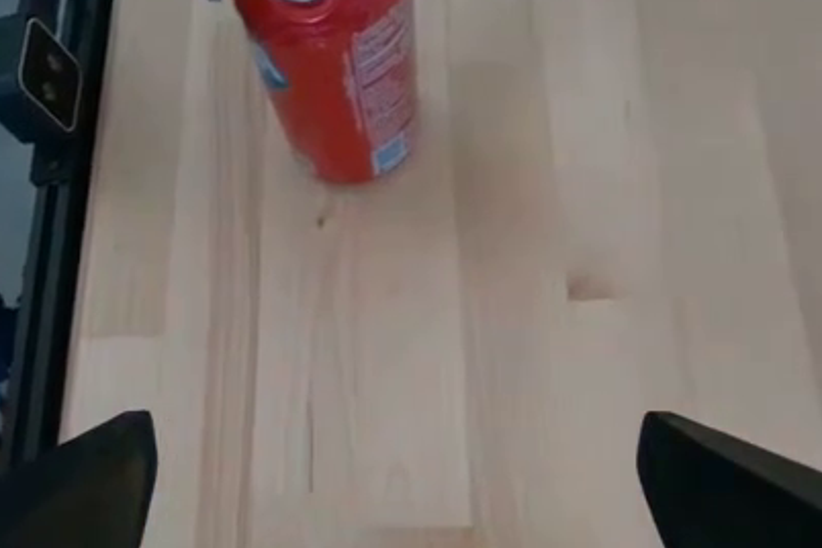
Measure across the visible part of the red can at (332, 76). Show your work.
Actual size: about 6.2 cm
Edges: (262, 76), (416, 76)
Size in pixels = 416 - 262 = 154 px
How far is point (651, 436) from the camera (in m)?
0.108
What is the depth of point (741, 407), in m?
0.273
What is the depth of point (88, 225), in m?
0.346
